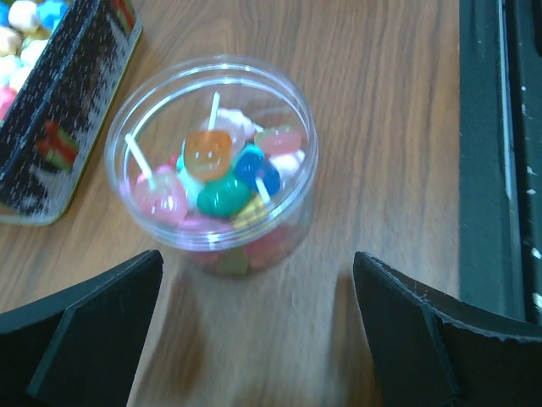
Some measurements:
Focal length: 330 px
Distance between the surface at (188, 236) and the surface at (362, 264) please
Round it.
7 cm
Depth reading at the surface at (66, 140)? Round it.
18 cm
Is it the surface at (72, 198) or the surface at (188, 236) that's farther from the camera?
The surface at (72, 198)
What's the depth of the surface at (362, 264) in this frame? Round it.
14 cm
